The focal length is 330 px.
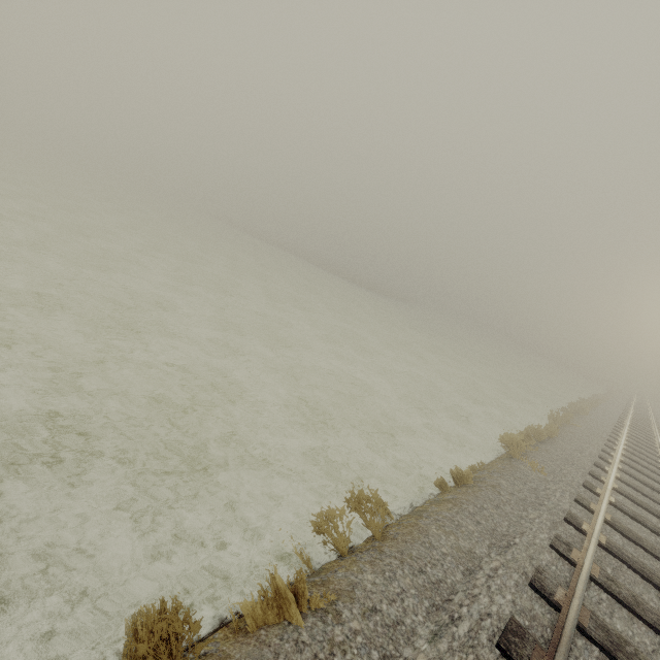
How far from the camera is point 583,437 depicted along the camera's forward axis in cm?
1418

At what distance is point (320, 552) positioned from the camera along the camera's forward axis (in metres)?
5.12

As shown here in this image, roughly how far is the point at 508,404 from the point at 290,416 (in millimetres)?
14124

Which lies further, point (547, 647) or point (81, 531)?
point (81, 531)

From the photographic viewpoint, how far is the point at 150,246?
65.2 feet

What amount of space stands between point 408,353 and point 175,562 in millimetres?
17119

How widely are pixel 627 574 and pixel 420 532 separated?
4.03 m

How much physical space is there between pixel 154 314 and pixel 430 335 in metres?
24.2

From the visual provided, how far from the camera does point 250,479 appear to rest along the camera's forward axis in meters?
6.05

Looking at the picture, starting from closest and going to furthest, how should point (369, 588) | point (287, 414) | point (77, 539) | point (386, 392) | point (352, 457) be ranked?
point (369, 588)
point (77, 539)
point (352, 457)
point (287, 414)
point (386, 392)

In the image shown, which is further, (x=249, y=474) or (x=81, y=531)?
(x=249, y=474)

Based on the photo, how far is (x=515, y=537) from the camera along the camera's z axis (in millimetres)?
5543

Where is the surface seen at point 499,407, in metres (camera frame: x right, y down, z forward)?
(8.41, 3.86, 16.36)

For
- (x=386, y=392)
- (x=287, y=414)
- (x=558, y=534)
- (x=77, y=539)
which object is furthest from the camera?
(x=386, y=392)

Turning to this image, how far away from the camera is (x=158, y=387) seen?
759 cm

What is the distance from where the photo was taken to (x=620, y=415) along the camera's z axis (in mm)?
24125

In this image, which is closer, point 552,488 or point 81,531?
point 81,531

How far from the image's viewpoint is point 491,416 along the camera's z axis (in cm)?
1455

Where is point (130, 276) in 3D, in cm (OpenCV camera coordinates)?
(-828, -220, 1369)

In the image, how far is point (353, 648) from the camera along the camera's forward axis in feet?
10.1

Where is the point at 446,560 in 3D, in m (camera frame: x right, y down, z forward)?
(1.60, 3.18, 4.55)

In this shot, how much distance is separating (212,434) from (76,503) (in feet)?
8.38

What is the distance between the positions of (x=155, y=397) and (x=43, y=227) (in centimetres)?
1362
